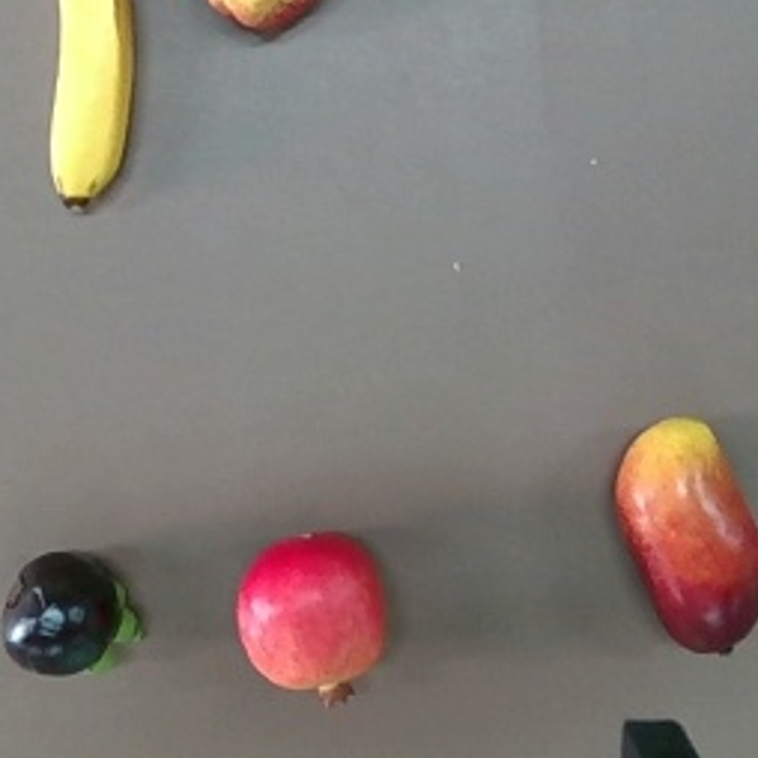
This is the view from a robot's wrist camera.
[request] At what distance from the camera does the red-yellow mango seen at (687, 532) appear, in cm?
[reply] 56.9 cm.
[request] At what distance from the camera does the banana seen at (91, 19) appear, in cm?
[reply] 57.0 cm.
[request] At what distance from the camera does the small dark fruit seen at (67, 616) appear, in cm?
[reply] 57.9 cm.
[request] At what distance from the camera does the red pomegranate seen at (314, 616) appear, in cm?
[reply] 56.4 cm.
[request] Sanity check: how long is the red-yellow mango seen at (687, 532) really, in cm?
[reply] 11.4 cm.
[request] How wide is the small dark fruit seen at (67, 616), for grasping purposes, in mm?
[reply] 64 mm.
